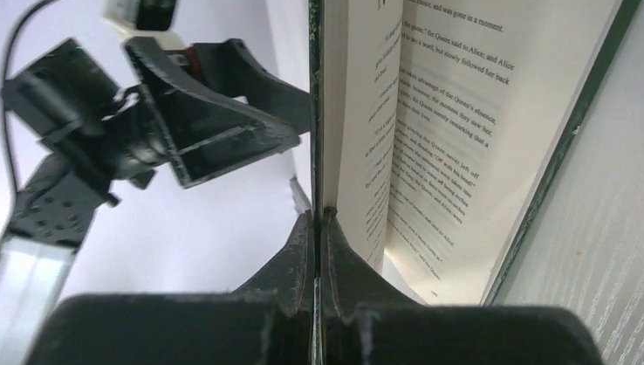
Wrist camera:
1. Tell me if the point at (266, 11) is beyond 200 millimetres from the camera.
Yes.
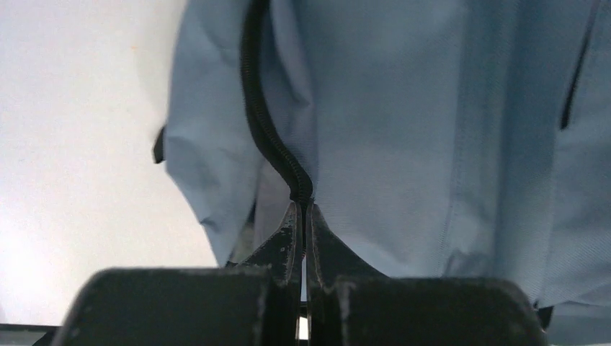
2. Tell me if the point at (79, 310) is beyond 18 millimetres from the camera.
Yes.
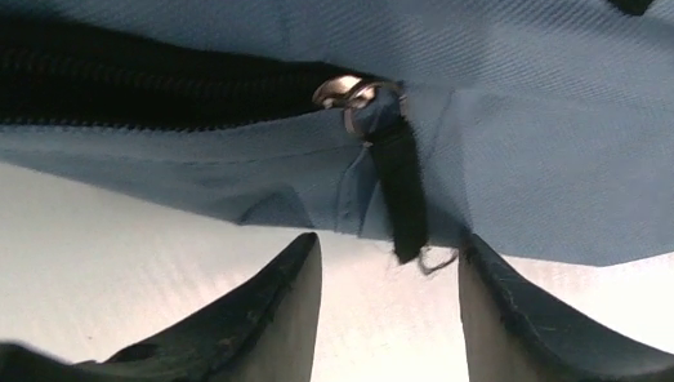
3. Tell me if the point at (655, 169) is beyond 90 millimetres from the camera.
Yes.
